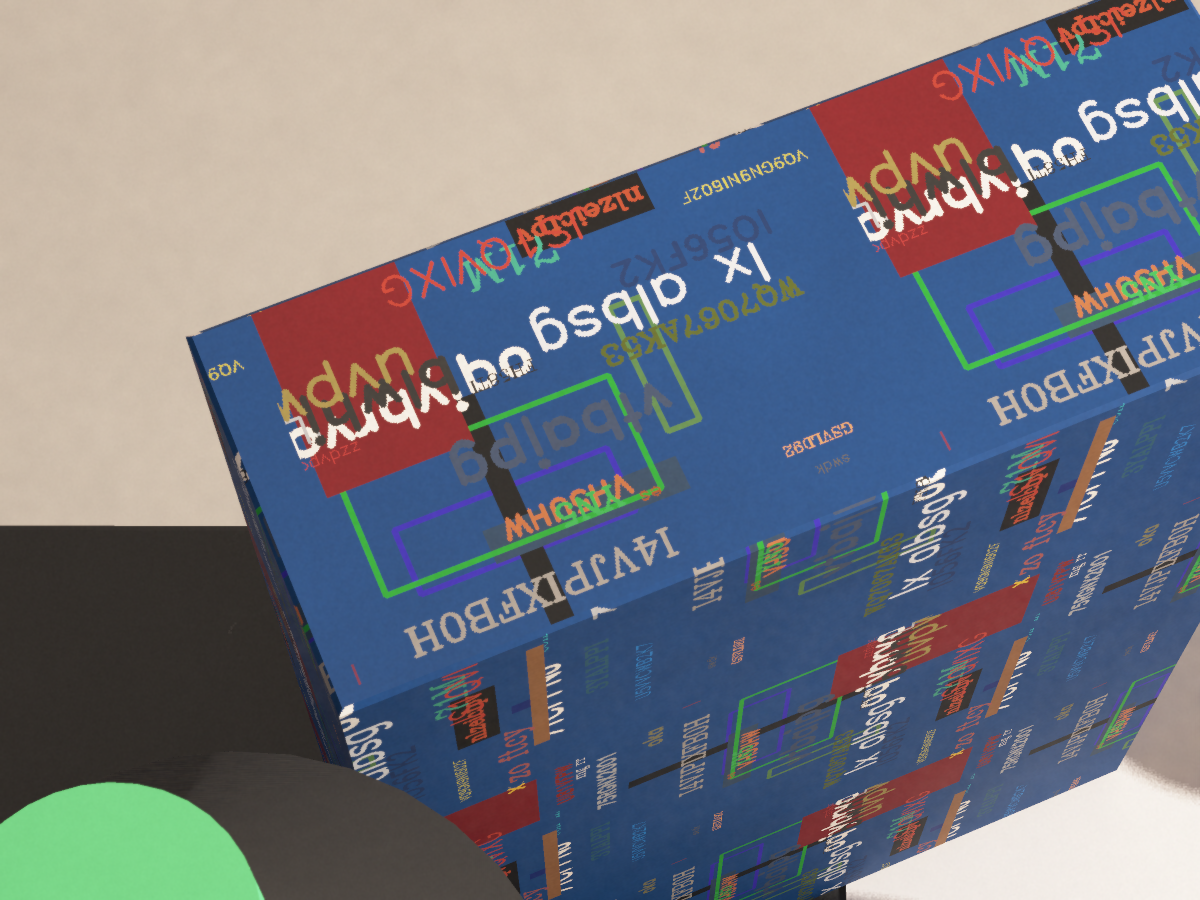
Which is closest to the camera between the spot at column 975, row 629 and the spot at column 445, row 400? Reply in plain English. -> Between the spot at column 975, row 629 and the spot at column 445, row 400, the one more in the foreground is the spot at column 445, row 400.
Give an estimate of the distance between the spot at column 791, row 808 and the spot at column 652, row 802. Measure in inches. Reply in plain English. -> From the spot at column 791, row 808 to the spot at column 652, row 802 it is 1.9 inches.
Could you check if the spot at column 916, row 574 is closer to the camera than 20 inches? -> yes
